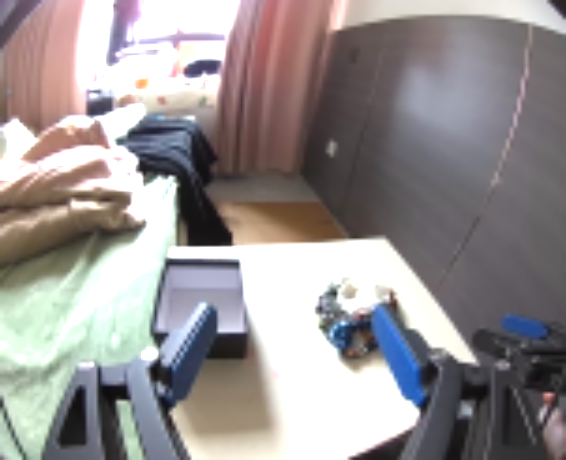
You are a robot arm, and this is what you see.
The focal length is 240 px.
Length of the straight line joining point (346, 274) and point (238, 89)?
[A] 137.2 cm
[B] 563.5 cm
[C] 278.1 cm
A
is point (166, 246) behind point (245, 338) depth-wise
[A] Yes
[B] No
A
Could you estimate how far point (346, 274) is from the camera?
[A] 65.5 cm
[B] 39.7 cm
B
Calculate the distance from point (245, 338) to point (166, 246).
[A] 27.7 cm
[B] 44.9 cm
A
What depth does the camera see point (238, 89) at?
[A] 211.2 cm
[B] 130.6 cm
B
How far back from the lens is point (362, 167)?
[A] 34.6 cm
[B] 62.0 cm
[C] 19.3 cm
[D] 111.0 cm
D
